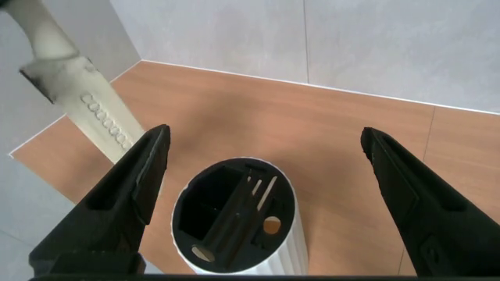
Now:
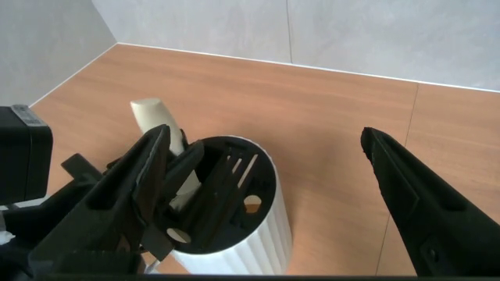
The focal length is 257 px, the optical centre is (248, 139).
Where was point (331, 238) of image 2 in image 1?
[347, 259]
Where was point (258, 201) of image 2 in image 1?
[278, 223]
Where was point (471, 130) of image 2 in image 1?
[491, 155]
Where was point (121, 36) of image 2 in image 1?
[145, 53]
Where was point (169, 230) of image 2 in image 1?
[193, 249]
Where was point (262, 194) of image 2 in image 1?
[282, 216]
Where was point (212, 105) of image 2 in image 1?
[231, 122]
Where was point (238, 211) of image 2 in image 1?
[259, 232]
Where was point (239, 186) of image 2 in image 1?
[259, 208]
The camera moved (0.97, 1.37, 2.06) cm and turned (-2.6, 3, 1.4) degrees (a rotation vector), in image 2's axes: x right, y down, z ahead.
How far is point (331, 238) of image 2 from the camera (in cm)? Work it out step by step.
Match in image 1: (347, 259)
Lens distortion: small
Without the rotation = (347, 259) rotated by (2.6, -3, -1.4) degrees = (333, 241)
Parallax in y = 241 - 238 = 3 px, too small to triangulate
Depth by eye ≈ 40.9 cm
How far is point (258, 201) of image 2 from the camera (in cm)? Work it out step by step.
Match in image 1: (278, 223)
Lens distortion: small
Without the rotation = (278, 223) rotated by (2.6, -3, -1.4) degrees = (266, 209)
Parallax in x = 266 - 258 = 8 px, too small to triangulate
Depth by eye ≈ 25.9 cm
